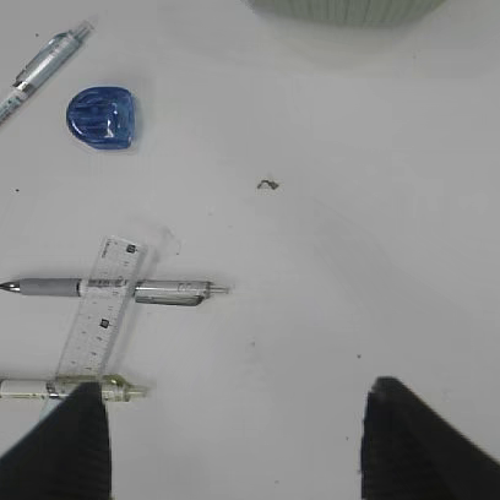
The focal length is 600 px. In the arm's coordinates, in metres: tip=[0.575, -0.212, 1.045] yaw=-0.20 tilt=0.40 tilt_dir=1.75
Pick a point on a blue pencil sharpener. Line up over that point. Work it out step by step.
Blue pencil sharpener: pixel (101, 115)
Going straight down, the gripper lands at: (288, 289)
Gap right in the image: about -0.116 m
Gap up in the image: about 0.109 m
Image right, in the arm's axes = (cos(yaw), sin(yaw)) = (cos(-0.20), sin(-0.20)) = (0.980, -0.199)
Image up, in the arm's axes = (-sin(yaw), cos(yaw)) = (0.199, 0.980)
Move = gap right * image right + gap up * image up = -0.116 * (0.980, -0.199) + 0.109 * (0.199, 0.980) = (-0.092, 0.130) m
Target = tip + move = (0.575, -0.212) + (-0.092, 0.130) = (0.483, -0.082) m
Distance to move = sqrt((-0.092)^2 + 0.130^2) = 0.159 m
Lined up before the move (within 0.02 m)? 0.159 >= 0.02, so no
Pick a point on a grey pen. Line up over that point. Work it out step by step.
Grey pen: pixel (65, 43)
Going straight down, the gripper lands at: (288, 289)
Gap right in the image: about -0.143 m
Gap up in the image: about 0.159 m
Image right, in the arm's axes = (cos(yaw), sin(yaw)) = (cos(-0.20), sin(-0.20)) = (0.980, -0.199)
Image up, in the arm's axes = (-sin(yaw), cos(yaw)) = (0.199, 0.980)
Move = gap right * image right + gap up * image up = -0.143 * (0.980, -0.199) + 0.159 * (0.199, 0.980) = (-0.108, 0.184) m
Target = tip + move = (0.575, -0.212) + (-0.108, 0.184) = (0.467, -0.028) m
Distance to move = sqrt((-0.108)^2 + 0.184^2) = 0.213 m
Lined up before the move (within 0.02 m)? 0.213 >= 0.02, so no
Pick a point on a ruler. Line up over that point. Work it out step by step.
Ruler: pixel (108, 291)
Going straight down, the gripper lands at: (288, 289)
Gap right in the image: about -0.113 m
Gap up in the image: about 0.000 m
Image right, in the arm's axes = (cos(yaw), sin(yaw)) = (cos(-0.20), sin(-0.20)) = (0.980, -0.199)
Image up, in the arm's axes = (-sin(yaw), cos(yaw)) = (0.199, 0.980)
Move = gap right * image right + gap up * image up = -0.113 * (0.980, -0.199) + 0.000 * (0.199, 0.980) = (-0.111, 0.022) m
Target = tip + move = (0.575, -0.212) + (-0.111, 0.022) = (0.464, -0.190) m
Distance to move = sqrt((-0.111)^2 + 0.022^2) = 0.113 m
Lined up before the move (within 0.02 m)? 0.113 >= 0.02, so no
